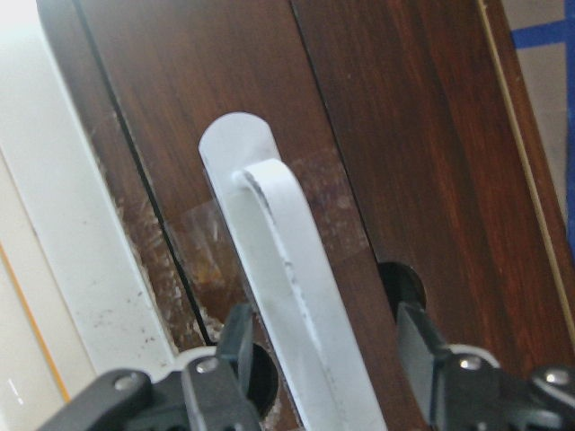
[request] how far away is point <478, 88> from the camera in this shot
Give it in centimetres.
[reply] approximately 20.7 cm
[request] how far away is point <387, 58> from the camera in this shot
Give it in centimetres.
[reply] approximately 19.2 cm
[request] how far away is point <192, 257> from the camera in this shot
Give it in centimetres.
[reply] approximately 16.2 cm
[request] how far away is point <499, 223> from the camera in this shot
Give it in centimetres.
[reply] approximately 21.2 cm
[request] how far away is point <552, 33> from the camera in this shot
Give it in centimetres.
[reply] approximately 19.5 cm
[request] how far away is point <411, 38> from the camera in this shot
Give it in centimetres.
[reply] approximately 19.6 cm
